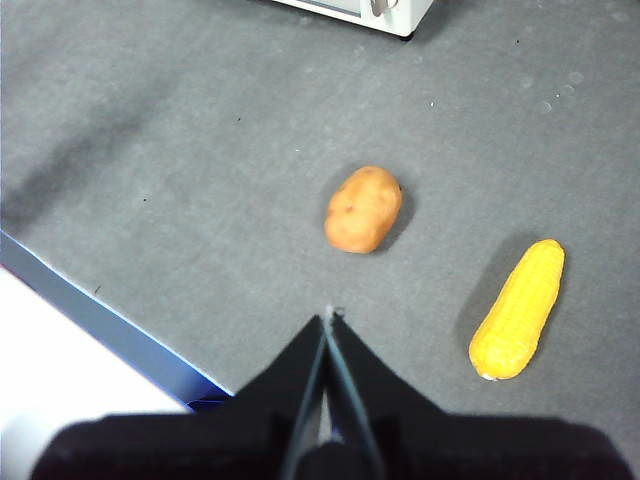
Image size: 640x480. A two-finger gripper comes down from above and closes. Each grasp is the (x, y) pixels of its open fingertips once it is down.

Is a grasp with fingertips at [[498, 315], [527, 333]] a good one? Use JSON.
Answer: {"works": false, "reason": "too_narrow"}

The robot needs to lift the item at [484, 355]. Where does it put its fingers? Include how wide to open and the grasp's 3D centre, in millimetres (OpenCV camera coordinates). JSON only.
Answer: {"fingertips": [[485, 291], [555, 330]], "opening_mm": 62, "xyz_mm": [164, 62, 389]}

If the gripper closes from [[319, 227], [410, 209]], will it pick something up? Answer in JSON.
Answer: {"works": true}

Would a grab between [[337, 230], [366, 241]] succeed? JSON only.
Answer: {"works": false, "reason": "too_narrow"}

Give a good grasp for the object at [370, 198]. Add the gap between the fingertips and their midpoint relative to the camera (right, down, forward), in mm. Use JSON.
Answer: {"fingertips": [[329, 198], [402, 230]], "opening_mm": 80, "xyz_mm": [35, -24, 435]}

